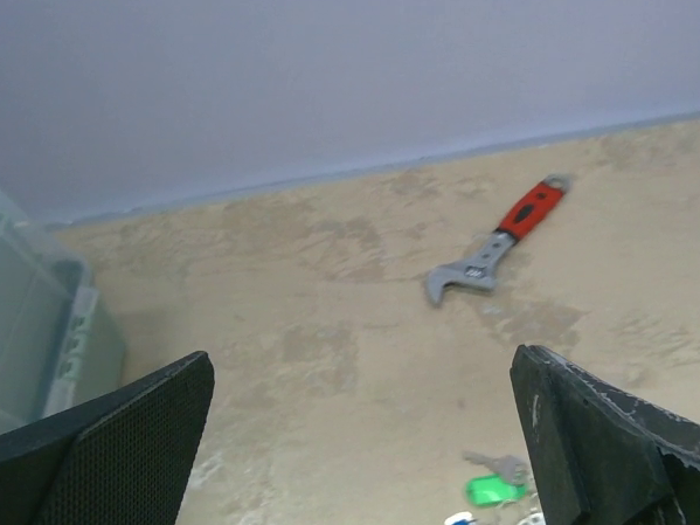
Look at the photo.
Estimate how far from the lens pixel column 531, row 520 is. 36.8 centimeters
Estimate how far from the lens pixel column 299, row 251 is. 58.1 centimeters
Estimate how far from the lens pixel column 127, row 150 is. 62.2 centimeters
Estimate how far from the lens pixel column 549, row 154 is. 64.8 centimeters
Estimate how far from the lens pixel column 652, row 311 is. 47.5 centimeters
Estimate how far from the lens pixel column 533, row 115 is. 66.8 centimeters
